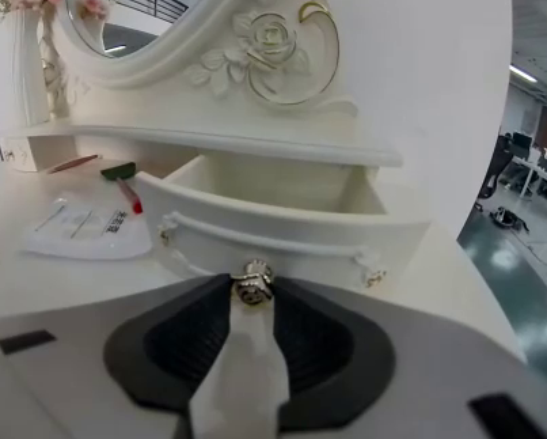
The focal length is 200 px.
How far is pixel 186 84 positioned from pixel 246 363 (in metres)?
0.320

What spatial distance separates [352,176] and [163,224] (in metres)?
0.149

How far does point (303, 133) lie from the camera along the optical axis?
250mm

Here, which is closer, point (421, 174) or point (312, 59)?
point (312, 59)

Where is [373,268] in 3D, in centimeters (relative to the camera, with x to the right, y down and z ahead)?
(5.8, 2.9, 11.4)

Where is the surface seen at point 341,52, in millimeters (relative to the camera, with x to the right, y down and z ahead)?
(85, -192, 187)

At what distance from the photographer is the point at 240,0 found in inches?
6.28

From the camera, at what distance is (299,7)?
16.2cm

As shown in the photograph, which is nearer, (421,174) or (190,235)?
(190,235)

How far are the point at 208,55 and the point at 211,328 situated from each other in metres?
0.299

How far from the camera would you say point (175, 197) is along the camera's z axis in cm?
11.0

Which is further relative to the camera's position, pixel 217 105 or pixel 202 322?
pixel 217 105

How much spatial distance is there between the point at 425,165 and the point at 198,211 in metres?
0.326

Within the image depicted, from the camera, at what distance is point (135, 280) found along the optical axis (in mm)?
136

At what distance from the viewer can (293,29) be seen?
0.576 ft

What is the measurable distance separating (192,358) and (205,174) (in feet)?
0.437

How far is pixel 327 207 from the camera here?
0.183m

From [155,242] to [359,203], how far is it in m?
0.157

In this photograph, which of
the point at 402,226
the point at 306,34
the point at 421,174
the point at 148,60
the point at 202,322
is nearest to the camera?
the point at 202,322

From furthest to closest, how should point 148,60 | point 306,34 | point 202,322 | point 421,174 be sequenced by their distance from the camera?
point 421,174
point 148,60
point 306,34
point 202,322

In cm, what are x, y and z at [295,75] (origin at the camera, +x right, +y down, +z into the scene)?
(2.9, -17.1, 20.8)

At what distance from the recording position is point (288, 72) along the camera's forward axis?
207 mm

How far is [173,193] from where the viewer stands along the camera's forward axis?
11.0cm
